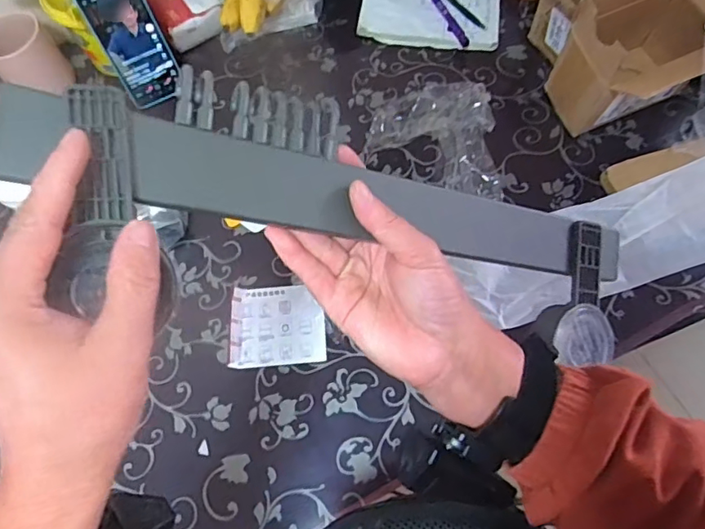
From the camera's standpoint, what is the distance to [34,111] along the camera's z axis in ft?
0.737

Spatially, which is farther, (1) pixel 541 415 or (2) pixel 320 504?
(2) pixel 320 504

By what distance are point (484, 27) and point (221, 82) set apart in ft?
1.311

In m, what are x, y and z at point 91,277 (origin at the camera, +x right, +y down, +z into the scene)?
(-0.112, 0.006, 0.235)

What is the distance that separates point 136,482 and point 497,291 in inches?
17.38

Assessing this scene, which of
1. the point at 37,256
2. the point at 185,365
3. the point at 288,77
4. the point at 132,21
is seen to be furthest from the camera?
the point at 288,77

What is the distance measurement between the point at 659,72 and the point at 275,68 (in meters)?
0.515

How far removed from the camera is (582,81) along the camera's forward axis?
2.119 feet

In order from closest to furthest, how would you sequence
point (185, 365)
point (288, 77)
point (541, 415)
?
point (541, 415)
point (185, 365)
point (288, 77)

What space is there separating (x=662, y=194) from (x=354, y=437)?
45.1 cm

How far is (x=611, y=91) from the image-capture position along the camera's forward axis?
0.629m

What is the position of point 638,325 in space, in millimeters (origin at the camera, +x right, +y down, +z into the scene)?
(335, 71, 639)

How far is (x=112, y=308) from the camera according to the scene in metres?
0.220

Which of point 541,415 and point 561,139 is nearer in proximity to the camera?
point 541,415

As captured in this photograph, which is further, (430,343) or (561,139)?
(561,139)

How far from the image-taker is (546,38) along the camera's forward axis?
74.1 cm

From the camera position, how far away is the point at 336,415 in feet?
1.993

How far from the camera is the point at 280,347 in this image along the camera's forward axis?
25.13 inches

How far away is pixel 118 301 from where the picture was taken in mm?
221

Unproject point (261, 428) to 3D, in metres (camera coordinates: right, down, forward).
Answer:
(-0.099, 0.179, 0.606)

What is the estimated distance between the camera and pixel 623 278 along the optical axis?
0.633 metres

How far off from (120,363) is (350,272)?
0.463 ft

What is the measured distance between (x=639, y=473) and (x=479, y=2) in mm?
723
